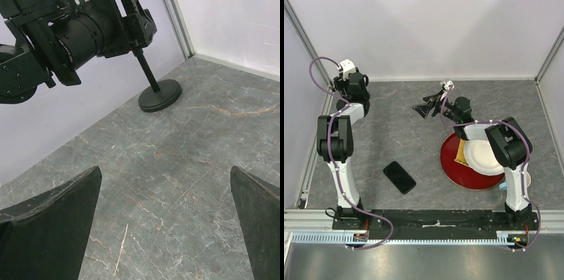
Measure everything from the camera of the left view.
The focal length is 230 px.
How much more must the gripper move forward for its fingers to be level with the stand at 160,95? 34.9 cm or so.
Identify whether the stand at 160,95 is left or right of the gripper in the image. From what I can see, left.
